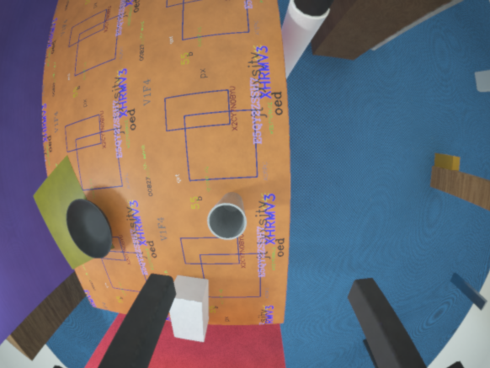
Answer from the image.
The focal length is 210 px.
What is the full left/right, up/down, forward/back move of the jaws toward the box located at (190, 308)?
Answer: 5.6 inches left; 12.4 inches down; 9.8 inches forward
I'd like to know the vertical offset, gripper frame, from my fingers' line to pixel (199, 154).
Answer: 0.7 inches up
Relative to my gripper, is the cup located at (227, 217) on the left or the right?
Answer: left
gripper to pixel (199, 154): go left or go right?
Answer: left
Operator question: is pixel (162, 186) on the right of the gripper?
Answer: no
